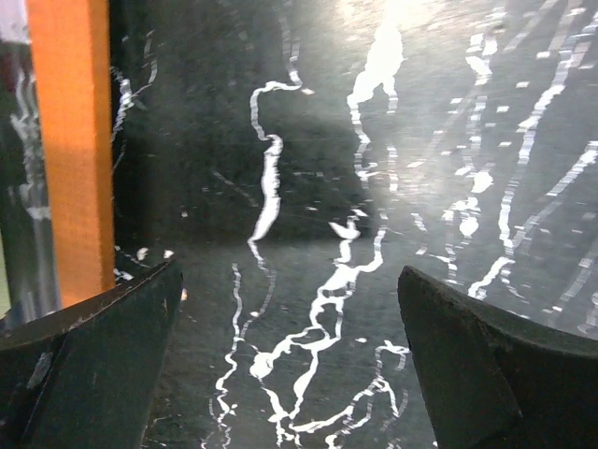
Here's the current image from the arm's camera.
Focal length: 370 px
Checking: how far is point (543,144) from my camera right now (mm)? Roughly 151 mm.
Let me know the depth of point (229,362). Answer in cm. Roughly 20.4 cm.
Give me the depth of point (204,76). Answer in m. Roughly 0.134 m.
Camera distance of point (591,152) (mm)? Roughly 154 mm.
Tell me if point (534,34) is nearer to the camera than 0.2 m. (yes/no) Yes.
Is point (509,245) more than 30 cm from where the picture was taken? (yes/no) No.
